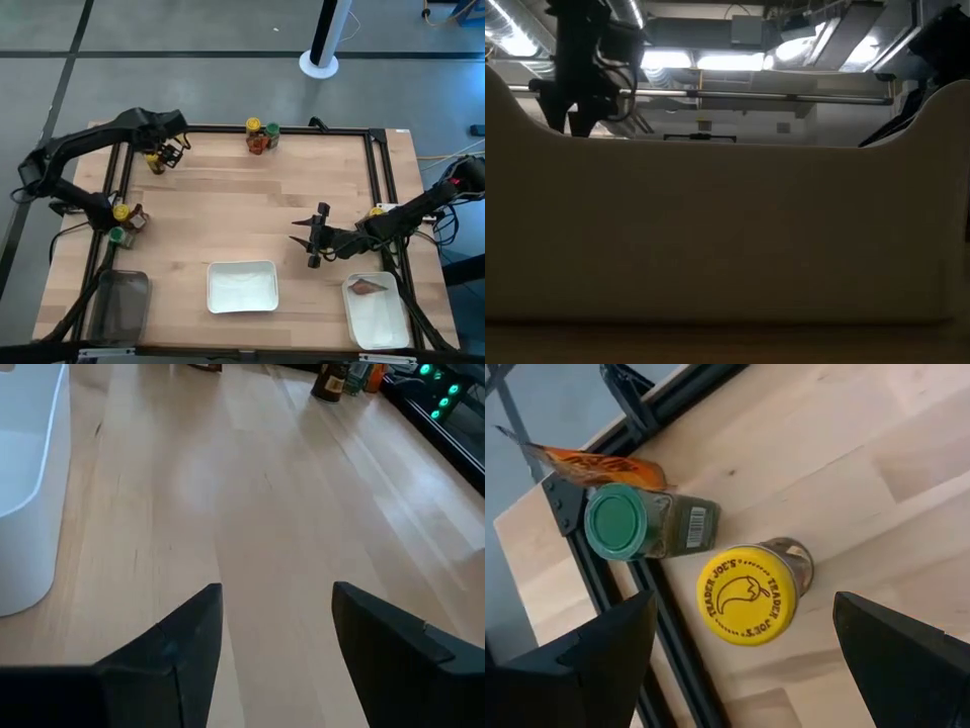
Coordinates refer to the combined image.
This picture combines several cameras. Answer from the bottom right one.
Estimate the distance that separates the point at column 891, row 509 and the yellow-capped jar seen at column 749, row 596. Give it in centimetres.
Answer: 13.6
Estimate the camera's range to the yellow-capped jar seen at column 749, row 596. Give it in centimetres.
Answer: 15.6
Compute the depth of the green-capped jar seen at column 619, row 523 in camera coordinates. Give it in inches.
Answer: 7.0
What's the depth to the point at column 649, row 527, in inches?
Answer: 7.0
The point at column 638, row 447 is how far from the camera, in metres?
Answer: 0.294
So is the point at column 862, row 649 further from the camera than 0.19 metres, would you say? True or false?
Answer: false
